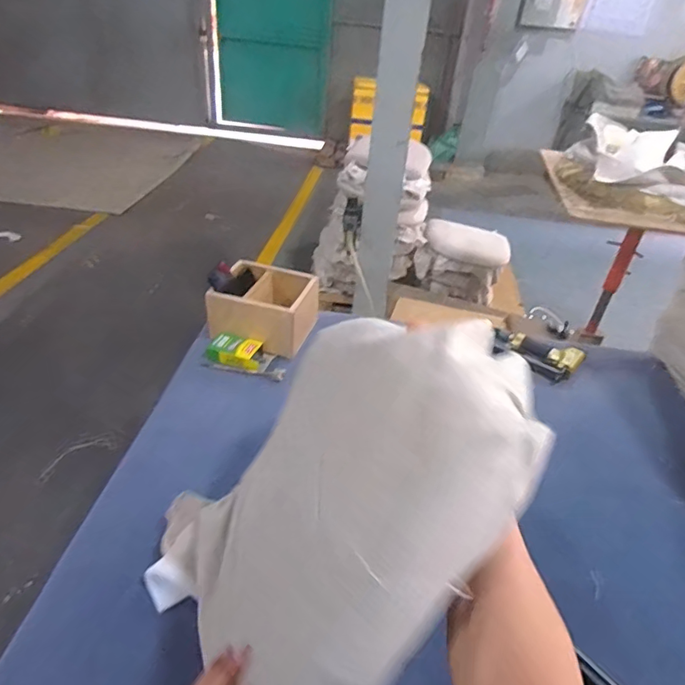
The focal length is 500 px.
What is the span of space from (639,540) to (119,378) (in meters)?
2.055

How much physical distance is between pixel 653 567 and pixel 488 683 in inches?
23.51

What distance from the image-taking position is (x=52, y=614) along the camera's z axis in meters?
0.698

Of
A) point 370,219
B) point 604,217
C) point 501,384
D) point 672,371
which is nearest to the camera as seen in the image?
point 501,384

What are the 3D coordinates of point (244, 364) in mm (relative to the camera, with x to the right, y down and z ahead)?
(-225, 49, 1137)

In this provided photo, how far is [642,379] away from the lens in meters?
1.233

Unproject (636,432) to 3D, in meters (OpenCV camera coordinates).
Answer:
(0.652, 0.199, 1.101)

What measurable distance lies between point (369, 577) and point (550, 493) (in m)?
0.650

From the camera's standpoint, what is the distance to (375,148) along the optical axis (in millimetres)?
1618

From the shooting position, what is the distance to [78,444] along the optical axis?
1921mm

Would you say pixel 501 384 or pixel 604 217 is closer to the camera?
pixel 501 384

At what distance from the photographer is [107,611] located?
708 mm

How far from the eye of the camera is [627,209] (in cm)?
146.8

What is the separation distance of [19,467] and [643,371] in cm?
205.1

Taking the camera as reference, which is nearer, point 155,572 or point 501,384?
point 501,384

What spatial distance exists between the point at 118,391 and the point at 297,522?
6.182 feet

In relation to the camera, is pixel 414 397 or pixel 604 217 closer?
pixel 414 397

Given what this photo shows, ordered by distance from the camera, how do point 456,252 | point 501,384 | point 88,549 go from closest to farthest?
point 501,384, point 88,549, point 456,252

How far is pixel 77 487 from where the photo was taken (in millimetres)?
1752

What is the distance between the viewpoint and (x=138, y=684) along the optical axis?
25.18 inches

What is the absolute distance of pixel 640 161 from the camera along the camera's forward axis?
147.7 cm

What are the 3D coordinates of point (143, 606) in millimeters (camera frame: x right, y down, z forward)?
(-287, 380, 715)

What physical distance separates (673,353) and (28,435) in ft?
7.120
